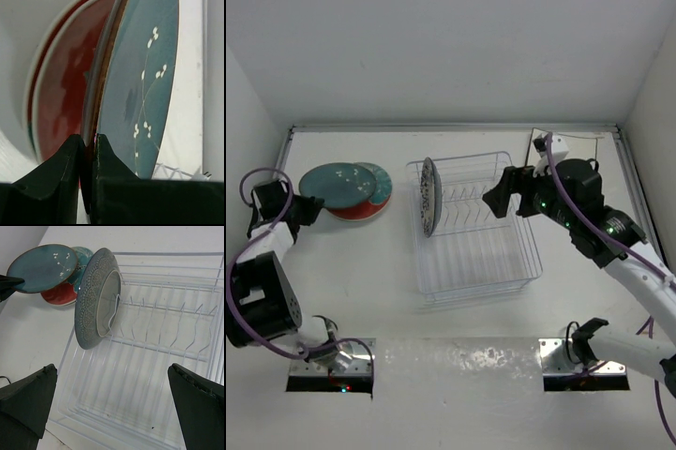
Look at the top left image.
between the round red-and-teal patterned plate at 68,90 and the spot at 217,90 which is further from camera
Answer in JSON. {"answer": "spot at 217,90"}
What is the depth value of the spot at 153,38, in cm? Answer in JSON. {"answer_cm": 22}
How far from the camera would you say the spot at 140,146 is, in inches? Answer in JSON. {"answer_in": 10}
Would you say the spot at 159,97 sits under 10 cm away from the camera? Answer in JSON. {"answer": false}
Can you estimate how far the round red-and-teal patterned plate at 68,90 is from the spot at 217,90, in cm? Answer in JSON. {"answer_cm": 51}
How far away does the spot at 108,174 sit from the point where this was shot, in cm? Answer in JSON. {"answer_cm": 9}
